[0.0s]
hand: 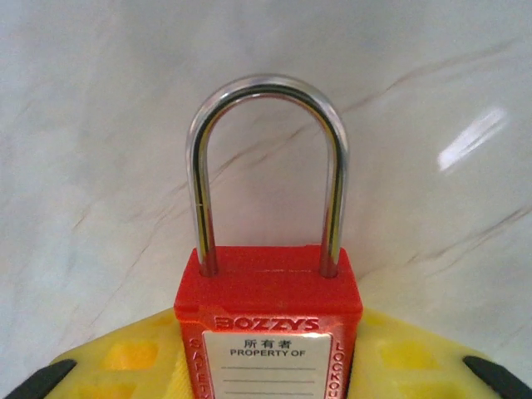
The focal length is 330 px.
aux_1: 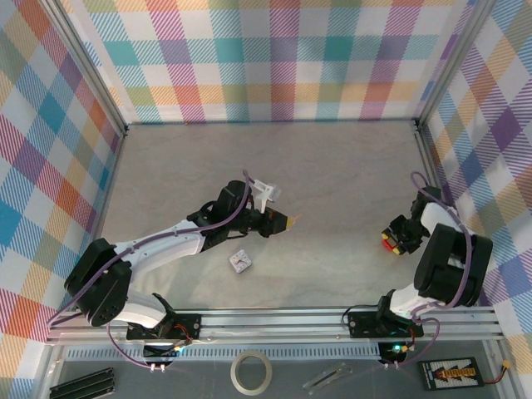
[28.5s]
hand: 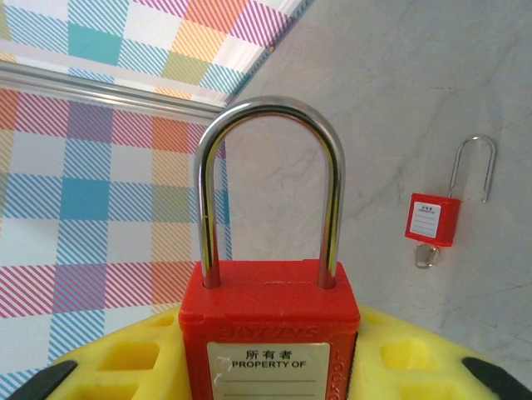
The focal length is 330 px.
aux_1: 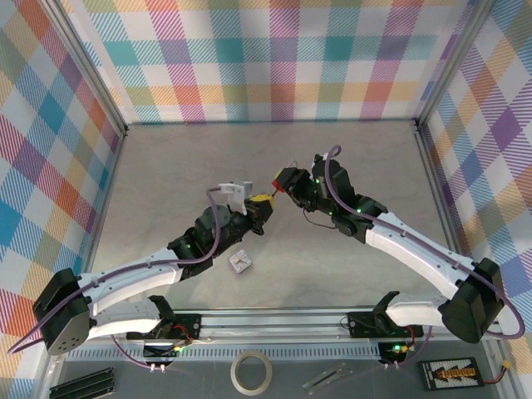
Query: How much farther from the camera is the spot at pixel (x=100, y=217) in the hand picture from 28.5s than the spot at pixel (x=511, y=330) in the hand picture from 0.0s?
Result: 57.9 centimetres
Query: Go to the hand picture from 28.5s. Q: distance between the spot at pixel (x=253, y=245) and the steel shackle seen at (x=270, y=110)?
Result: about 57.9 centimetres
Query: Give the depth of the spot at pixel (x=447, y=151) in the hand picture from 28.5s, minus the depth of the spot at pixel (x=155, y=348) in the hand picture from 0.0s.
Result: 24.2 centimetres
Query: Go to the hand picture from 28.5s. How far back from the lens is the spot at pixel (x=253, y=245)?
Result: about 63.7 centimetres
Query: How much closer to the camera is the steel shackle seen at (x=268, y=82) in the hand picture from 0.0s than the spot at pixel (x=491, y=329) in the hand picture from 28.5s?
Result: 20.7 centimetres
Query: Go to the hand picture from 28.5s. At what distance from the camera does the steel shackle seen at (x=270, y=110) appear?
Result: about 6.9 centimetres
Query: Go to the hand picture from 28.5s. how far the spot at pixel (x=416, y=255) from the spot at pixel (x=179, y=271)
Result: about 53.0 centimetres
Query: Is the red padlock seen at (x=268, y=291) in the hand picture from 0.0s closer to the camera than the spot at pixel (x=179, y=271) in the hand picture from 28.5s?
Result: yes
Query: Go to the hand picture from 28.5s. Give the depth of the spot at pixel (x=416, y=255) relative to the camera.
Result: about 31.3 centimetres
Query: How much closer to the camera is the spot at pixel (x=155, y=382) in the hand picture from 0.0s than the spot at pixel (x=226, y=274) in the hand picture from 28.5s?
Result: 2.7 centimetres
